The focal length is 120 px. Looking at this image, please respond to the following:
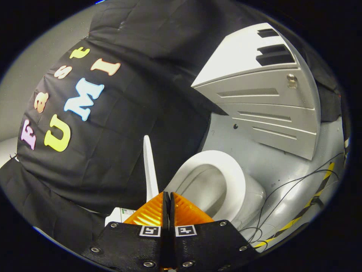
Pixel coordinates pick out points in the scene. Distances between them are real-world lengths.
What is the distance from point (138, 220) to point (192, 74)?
112.1cm

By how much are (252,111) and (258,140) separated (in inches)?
13.98

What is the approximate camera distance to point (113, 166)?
0.888 metres

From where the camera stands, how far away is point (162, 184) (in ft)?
3.531

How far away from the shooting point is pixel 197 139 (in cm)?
125.8

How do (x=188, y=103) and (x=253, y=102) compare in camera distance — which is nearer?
(x=253, y=102)

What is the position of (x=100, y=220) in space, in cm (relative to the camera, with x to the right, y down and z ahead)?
(-72.2, 90.2, 69.7)

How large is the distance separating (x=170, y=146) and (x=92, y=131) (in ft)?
2.293

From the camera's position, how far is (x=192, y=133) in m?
1.233

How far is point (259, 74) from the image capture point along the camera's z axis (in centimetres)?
18.3

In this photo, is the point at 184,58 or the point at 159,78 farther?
the point at 159,78

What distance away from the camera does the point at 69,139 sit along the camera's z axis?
71.9cm

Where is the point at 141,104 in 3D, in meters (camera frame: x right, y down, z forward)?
(-0.333, -0.314, 1.007)

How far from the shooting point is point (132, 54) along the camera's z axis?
849 mm

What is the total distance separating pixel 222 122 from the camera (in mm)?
1173

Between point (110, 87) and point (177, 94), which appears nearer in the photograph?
point (110, 87)

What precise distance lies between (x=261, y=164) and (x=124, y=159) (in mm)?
1031
